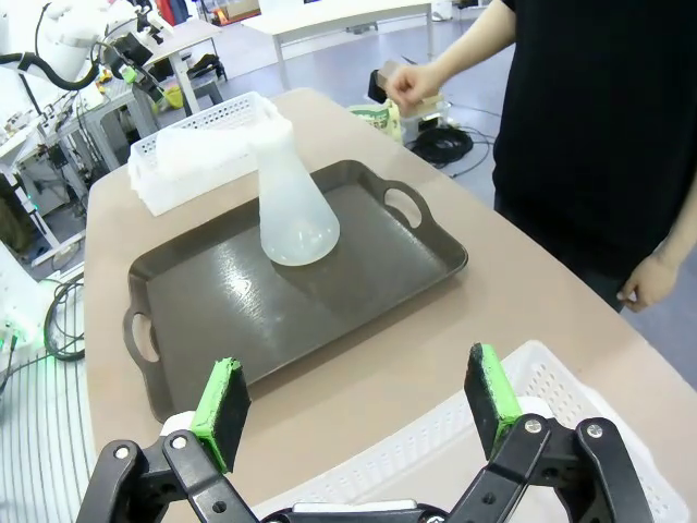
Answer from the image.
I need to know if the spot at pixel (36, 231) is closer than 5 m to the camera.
Yes
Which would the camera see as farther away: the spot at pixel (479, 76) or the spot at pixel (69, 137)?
The spot at pixel (479, 76)
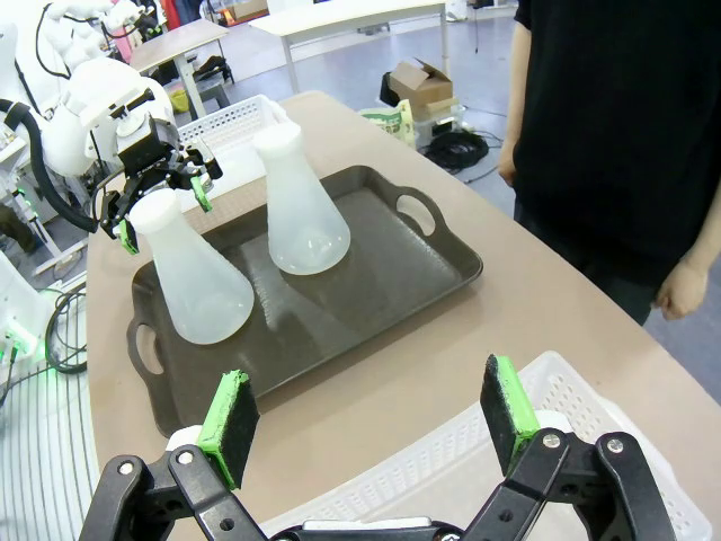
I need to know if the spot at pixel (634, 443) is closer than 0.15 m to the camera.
Yes
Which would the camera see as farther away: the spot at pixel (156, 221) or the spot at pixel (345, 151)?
The spot at pixel (345, 151)
